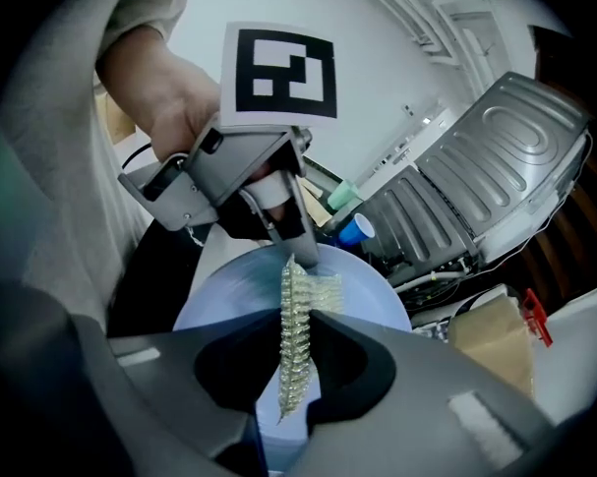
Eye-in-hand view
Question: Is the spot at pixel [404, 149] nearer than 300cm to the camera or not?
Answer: Yes.

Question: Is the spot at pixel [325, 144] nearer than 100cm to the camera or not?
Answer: No.

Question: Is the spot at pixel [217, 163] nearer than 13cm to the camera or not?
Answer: Yes.

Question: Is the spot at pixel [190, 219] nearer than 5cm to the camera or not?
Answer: No.

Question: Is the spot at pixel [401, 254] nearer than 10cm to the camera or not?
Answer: No.

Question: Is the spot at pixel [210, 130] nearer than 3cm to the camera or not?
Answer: No.

